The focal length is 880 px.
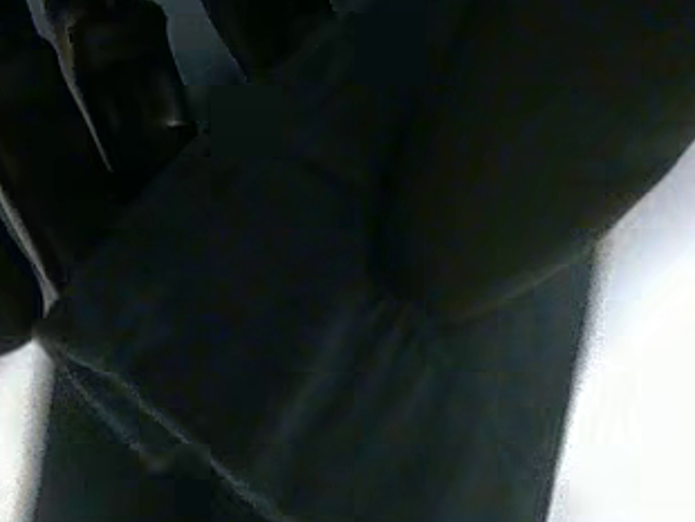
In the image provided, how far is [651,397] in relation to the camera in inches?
8.60

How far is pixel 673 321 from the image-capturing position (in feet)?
0.74

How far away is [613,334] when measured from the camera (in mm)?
227

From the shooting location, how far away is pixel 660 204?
0.24 metres

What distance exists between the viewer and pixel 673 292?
0.23 m

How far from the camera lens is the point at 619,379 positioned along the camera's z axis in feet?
0.73
